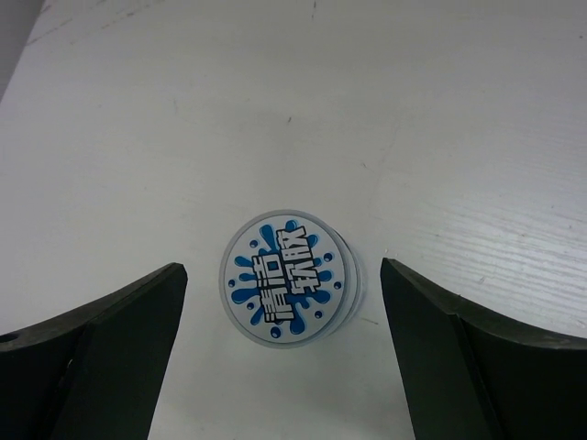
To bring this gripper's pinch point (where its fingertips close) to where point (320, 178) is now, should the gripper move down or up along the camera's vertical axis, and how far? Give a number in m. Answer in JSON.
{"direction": "up", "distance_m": 0.049}

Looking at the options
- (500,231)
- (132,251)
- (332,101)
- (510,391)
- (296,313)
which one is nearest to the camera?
(510,391)

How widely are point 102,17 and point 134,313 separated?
1.149ft

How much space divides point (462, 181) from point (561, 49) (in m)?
0.10

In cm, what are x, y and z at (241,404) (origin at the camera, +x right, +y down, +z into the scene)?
(-3.4, 11.5, 22.7)

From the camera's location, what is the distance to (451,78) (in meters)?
0.23

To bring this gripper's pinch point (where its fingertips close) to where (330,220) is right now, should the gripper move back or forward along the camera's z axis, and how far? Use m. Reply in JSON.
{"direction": "forward", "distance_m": 0.087}

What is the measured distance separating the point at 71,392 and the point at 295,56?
25.7cm

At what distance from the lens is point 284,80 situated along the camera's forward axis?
0.879 ft

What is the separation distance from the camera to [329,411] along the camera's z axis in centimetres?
21.2

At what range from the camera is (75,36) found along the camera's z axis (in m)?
0.34

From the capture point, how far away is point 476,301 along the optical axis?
203mm

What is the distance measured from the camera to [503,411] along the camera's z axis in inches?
2.54

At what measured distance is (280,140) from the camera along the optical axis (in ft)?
0.85

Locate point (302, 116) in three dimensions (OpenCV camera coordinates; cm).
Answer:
(0.5, -7.5, 25.8)

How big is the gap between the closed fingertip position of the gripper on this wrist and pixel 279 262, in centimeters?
1.8

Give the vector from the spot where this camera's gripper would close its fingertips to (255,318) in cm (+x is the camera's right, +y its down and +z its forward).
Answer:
(-1.3, 2.4, 1.6)

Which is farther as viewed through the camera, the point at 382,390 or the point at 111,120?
the point at 111,120

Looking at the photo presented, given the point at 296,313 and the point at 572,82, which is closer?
the point at 296,313

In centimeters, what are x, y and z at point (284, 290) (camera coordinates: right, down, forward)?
(-0.5, 3.0, 16.4)

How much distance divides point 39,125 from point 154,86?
124mm

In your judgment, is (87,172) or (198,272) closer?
(198,272)

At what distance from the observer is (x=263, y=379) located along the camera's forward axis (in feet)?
0.74

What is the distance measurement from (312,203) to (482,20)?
165mm

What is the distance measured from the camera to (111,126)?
12.06 inches

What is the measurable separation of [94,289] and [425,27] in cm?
30.8

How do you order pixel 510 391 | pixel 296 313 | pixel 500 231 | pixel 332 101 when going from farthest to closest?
pixel 332 101 → pixel 500 231 → pixel 296 313 → pixel 510 391
